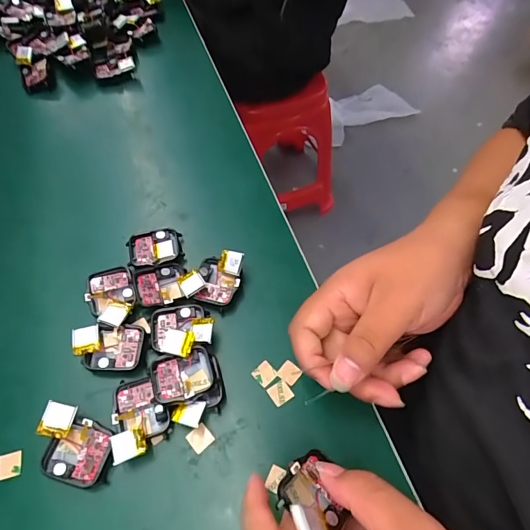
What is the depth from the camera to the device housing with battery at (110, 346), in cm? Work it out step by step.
Edges: (72, 347), (142, 347)
Physical span across the view ≈ 5.4 cm
Span in the image = 142 - 72 = 70 px
Focal length ≈ 400 px
Depth = focal length · physical span / span in the image = 400 · 5.4 / 70 = 30.9 cm
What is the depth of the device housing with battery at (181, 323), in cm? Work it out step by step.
Edges: (150, 328), (212, 328)
Physical span across the view ≈ 4.8 cm
Span in the image = 212 - 150 = 62 px
Depth = focal length · physical span / span in the image = 400 · 4.8 / 62 = 31.0 cm
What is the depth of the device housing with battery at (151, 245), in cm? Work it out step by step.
Edges: (128, 253), (181, 242)
Physical span across the view ≈ 4.8 cm
Span in the image = √((181 - 128)² + (253 - 242)²) = 54 px
Depth = focal length · physical span / span in the image = 400 · 4.8 / 54 = 35.6 cm
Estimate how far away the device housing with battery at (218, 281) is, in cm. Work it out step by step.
Edges: (224, 249), (215, 306)
Physical span across the view ≈ 4.8 cm
Span in the image = √((224 - 215)² + (306 - 249)²) = 58 px
Depth = focal length · physical span / span in the image = 400 · 4.8 / 58 = 33.1 cm
